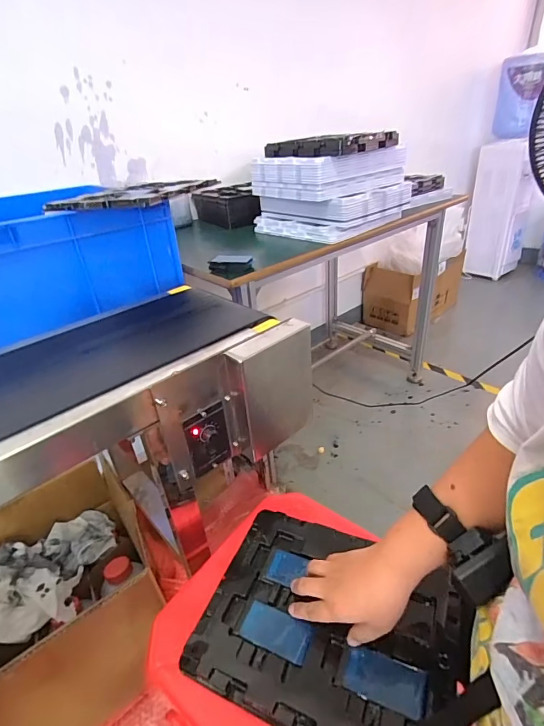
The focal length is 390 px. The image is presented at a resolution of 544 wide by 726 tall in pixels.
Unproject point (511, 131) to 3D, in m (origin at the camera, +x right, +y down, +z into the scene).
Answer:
(1.368, -1.321, 2.240)

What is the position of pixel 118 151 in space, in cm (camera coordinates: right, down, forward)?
(-41.8, -57.8, 107.1)

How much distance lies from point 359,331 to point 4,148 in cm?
147.4

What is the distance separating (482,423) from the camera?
1.470 meters

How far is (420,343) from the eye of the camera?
1684 millimetres

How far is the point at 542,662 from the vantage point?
248 mm

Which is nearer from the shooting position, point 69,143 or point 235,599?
point 235,599

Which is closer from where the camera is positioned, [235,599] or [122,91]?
[235,599]

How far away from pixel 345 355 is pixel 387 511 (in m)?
0.908

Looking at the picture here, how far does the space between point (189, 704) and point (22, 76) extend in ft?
3.940

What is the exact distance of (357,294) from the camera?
86.98 inches

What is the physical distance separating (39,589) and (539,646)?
771 mm

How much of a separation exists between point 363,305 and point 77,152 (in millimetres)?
1578

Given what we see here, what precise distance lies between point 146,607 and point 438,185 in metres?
1.419

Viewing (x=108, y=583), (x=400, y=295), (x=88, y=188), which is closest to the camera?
(x=108, y=583)

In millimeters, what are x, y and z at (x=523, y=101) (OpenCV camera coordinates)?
(1345, -1398, 2100)

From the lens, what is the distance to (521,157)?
2309mm

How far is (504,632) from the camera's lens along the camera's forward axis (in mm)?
276

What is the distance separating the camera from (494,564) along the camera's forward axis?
339mm

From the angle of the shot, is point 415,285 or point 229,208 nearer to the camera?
point 229,208

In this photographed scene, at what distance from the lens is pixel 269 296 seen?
1.789 meters

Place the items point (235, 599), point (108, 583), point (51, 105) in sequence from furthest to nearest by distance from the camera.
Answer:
point (51, 105) > point (108, 583) > point (235, 599)

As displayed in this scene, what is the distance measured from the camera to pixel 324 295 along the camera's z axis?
6.297ft
